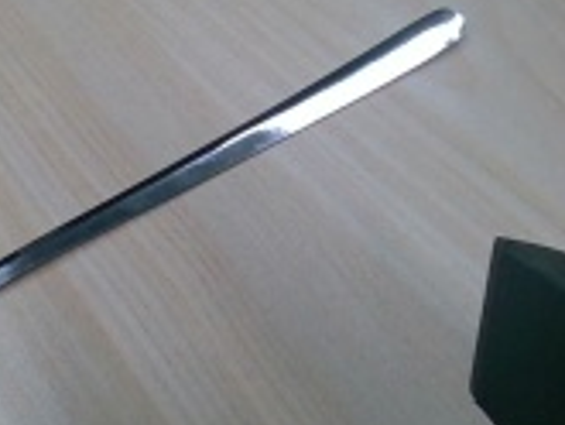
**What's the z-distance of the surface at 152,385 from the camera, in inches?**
about 5.6 inches

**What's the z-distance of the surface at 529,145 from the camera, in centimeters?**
about 18.0 centimeters

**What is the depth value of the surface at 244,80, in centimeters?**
about 18.1 centimeters

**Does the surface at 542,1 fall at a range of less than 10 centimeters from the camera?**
no

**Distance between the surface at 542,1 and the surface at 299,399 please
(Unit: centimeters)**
about 12.2 centimeters

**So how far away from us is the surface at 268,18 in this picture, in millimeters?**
about 191 millimeters

